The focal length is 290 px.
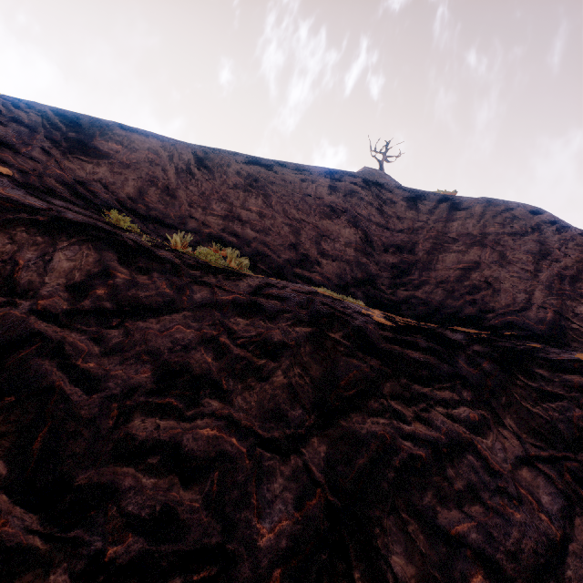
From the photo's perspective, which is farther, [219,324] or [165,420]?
[219,324]

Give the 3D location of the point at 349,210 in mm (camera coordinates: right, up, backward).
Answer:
(1941, 2705, -9781)

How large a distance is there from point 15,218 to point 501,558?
5.93 m

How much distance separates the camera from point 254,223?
827 cm

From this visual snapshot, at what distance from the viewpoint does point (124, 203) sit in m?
6.32

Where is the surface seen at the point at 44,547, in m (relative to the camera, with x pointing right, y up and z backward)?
(-1.51, -1.56, -1.78)

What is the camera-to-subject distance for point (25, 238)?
343 cm

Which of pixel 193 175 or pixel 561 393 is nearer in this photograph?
pixel 561 393

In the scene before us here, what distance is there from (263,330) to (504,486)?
9.85ft

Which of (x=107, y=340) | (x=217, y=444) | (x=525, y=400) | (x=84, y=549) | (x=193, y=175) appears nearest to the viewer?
(x=84, y=549)

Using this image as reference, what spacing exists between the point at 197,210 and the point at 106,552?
280 inches

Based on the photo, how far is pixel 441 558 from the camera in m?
2.25

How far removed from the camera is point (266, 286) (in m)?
4.87

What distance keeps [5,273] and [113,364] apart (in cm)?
161

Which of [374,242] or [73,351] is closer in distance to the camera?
[73,351]

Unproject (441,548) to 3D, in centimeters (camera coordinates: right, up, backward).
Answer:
(119, -204, -231)

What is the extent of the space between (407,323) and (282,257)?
356cm

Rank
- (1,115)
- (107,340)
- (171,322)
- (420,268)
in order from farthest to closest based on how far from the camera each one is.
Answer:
(420,268)
(1,115)
(171,322)
(107,340)

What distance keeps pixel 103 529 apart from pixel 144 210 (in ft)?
20.1

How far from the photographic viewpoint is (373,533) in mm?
2285

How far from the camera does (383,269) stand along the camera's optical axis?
901cm

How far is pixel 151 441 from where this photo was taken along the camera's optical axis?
96.1 inches

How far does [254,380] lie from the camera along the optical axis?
3.22m
